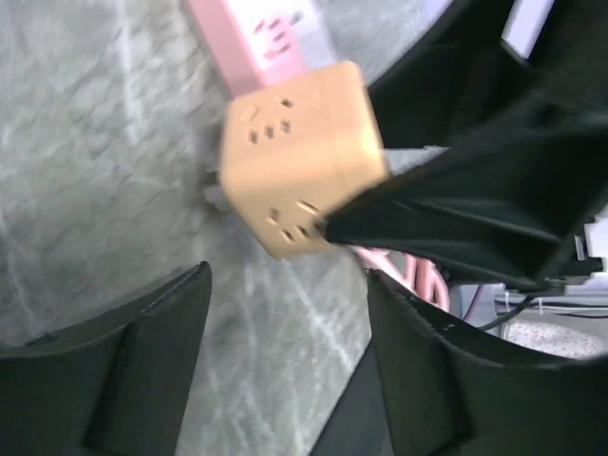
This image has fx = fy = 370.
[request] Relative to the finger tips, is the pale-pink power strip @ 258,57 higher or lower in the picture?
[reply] higher
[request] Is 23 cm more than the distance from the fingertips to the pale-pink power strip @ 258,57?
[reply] yep
